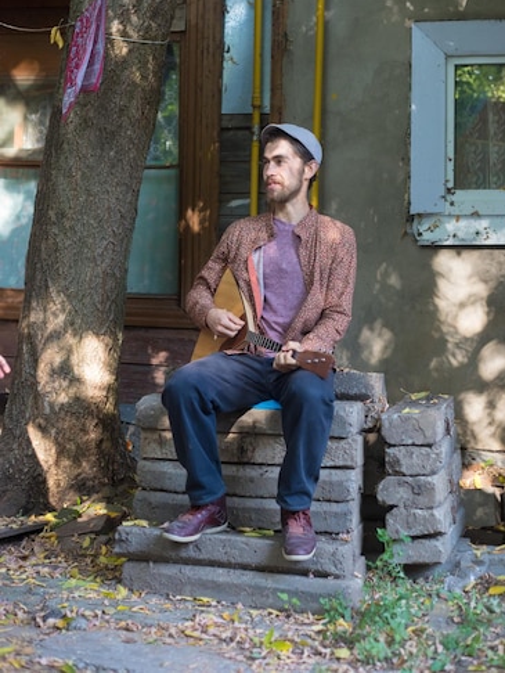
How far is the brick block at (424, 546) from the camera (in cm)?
452.3
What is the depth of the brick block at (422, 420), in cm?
456.6
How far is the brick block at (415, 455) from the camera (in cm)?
455.5
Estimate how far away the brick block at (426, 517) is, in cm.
452.3
